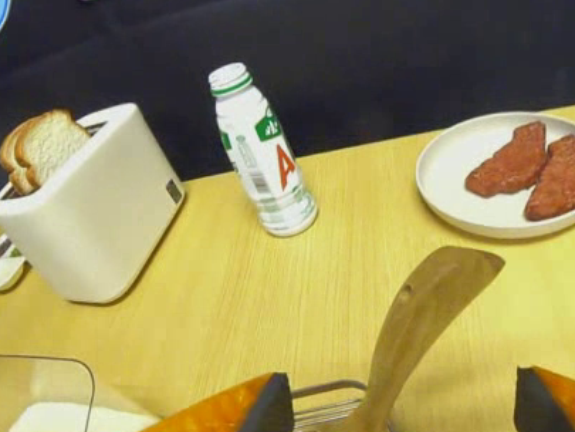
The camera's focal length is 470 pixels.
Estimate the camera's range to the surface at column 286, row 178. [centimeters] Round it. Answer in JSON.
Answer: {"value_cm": 44}
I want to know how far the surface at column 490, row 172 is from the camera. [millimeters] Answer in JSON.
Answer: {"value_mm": 414}
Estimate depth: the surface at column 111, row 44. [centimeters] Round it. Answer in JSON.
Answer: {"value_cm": 62}
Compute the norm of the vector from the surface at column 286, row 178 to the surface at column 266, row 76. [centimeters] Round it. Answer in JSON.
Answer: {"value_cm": 28}
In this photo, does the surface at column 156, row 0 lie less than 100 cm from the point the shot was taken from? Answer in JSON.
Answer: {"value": true}
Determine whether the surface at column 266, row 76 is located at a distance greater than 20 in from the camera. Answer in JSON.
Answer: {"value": true}
